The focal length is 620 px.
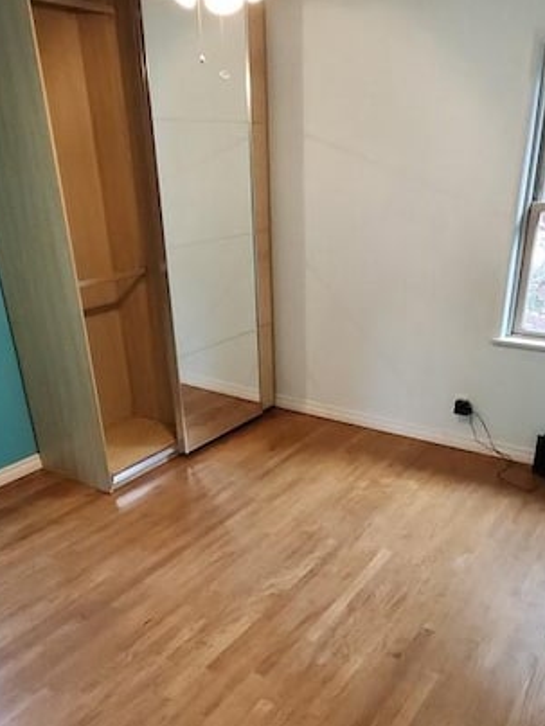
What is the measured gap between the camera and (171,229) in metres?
3.52

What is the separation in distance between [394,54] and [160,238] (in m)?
1.48

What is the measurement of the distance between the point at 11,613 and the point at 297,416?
7.48 feet

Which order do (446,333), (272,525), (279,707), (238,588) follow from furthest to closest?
(446,333) > (272,525) > (238,588) > (279,707)

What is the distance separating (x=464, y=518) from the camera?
2.95m

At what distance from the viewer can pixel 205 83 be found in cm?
361

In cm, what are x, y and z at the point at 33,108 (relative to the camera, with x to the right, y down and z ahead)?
(-101, -103, 289)

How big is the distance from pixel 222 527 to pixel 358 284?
1.69m

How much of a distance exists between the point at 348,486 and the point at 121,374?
171cm

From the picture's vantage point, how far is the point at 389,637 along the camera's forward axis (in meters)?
2.19

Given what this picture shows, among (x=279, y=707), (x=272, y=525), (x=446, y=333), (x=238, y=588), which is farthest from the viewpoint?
(x=446, y=333)

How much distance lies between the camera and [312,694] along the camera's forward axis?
194 cm

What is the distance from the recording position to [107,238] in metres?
3.93

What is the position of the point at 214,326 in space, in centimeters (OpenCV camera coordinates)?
(-36, -19, 402)

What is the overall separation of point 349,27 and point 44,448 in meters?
2.76

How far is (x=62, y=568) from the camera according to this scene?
268 cm

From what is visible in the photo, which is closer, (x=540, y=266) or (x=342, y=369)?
(x=540, y=266)

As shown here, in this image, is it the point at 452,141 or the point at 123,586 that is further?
the point at 452,141

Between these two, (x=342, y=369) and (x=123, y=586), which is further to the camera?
(x=342, y=369)

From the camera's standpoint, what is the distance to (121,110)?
3.64 m

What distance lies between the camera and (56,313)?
3.15m

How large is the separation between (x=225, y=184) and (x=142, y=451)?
1.62 m

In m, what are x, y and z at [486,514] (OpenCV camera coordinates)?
(1.07, 0.77, 2.97)
